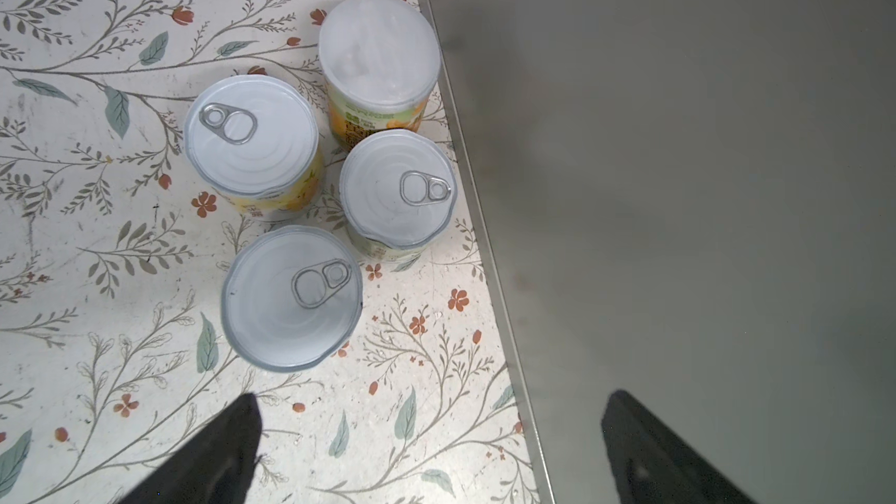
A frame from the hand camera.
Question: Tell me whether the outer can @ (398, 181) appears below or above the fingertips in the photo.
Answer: Above.

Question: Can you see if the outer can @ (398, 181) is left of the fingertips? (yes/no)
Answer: Yes.

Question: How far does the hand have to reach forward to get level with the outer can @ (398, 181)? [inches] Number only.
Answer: 5.8

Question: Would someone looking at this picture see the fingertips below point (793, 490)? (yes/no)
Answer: No.

